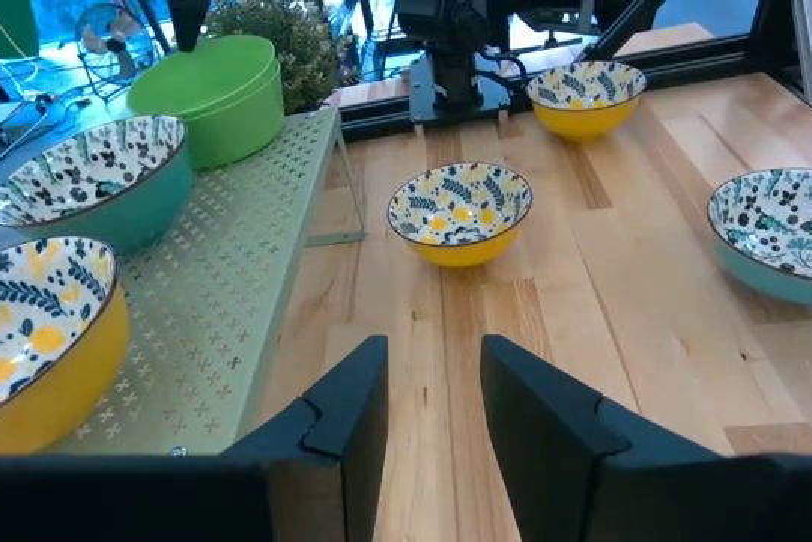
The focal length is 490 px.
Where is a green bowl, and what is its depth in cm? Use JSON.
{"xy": [211, 76], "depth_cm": 39.8}
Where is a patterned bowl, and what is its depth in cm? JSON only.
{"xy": [20, 321], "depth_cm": 23.8}
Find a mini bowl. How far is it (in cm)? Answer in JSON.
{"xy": [788, 216], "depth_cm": 36.6}
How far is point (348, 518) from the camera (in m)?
0.063
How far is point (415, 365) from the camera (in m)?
0.369
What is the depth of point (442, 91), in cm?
61.2
